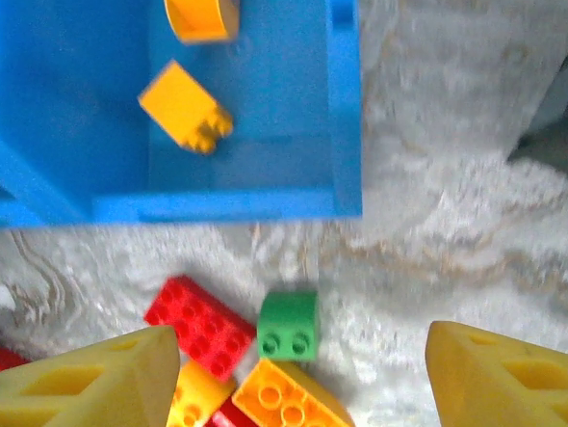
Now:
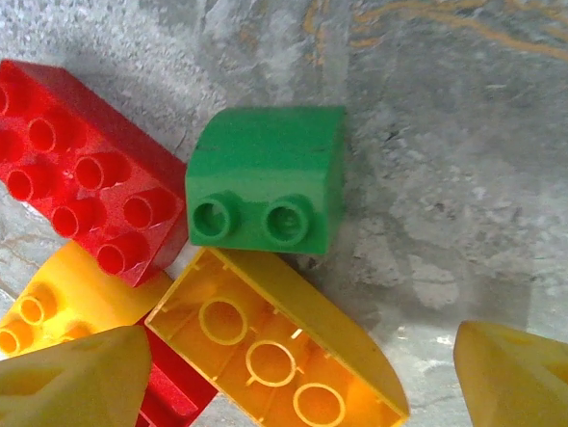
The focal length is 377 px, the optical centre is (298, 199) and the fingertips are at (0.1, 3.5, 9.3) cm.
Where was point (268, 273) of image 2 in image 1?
[290, 370]
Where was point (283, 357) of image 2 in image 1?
[298, 411]
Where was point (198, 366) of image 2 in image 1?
[258, 421]
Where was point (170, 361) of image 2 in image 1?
[241, 420]
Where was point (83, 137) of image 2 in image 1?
[205, 311]
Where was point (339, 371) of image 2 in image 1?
[325, 416]
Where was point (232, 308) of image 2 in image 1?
[274, 389]
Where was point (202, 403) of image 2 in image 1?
out of view
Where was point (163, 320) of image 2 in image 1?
[241, 398]
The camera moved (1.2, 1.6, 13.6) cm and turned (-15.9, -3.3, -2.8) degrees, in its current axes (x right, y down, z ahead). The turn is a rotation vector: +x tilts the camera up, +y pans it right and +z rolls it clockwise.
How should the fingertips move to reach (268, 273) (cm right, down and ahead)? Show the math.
In image 1: (290, 370)
Lens distortion: small
With the camera's turn undone = (290, 370) rotated by (15.9, 3.3, 2.8) degrees = (306, 255)
Shift in x = 306 - 268 = 38 px
Pixels from centre = 306 - 298 = 8 px
Depth = (focal length · move right - pixels from centre · move ahead) / shift = (377 · 1.2 - 8 · 13.6) / 38 = (452.4 - 108.8) / 38 = 343.6 / 38 = 9.0 cm
Right of the camera = (x - centre x) · depth / focal length = (268 - 298) · 9.0 / 377 = -0.7 cm
Down from the camera = (y - centre y) · depth / focal length = (273 - 199) · 9.0 / 377 = 1.8 cm
From the fingertips = (right, down, depth) - fingertips = (-0.7, 1.8, 9.0) - (0.1, 3.5, 9.3) = (-0.8, -1.7, -0.3) cm
Between the fingers? maybe
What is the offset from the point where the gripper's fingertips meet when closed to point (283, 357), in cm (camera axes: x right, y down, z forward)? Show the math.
In image 1: (298, 411)
Lens distortion: small
With the camera's turn undone = (298, 411) rotated by (15.9, 3.3, 2.8) degrees = (312, 290)
Shift in y = 290 - 357 = -67 px
Pixels from centre = 290 - 199 = 91 px
Depth = (focal length · move down - pixels from centre · move ahead) / shift = (377 · 1.6 - 91 · 13.6) / (-67) = (603.2 - 1237.6) / (-67) = -634.4 / (-67) = 9.5 cm
Right of the camera = (x - centre x) · depth / focal length = (283 - 298) · 9.5 / 377 = -0.4 cm
Down from the camera = (y - centre y) · depth / focal length = (357 - 199) · 9.5 / 377 = 4.0 cm
From the fingertips = (right, down, depth) - fingertips = (-0.4, 4.0, 9.5) - (0.1, 3.5, 9.3) = (-0.5, 0.5, 0.2) cm
Between the fingers? yes
